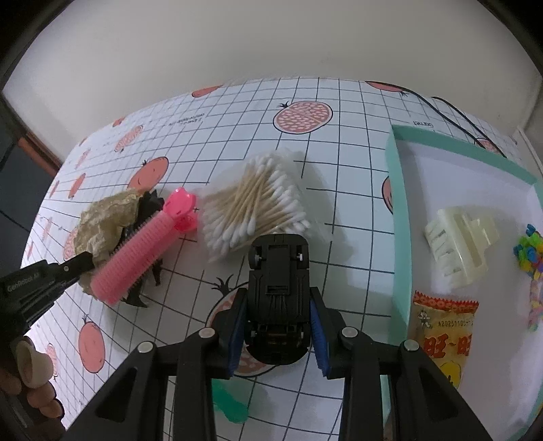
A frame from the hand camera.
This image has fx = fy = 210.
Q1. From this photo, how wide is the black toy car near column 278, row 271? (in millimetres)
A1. 32

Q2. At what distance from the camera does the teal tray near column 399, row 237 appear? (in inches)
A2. 4.7

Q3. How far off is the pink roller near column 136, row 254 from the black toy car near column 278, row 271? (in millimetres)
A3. 100

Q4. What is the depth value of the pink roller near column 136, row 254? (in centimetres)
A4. 12.3

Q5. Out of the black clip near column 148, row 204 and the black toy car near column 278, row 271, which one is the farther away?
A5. black clip

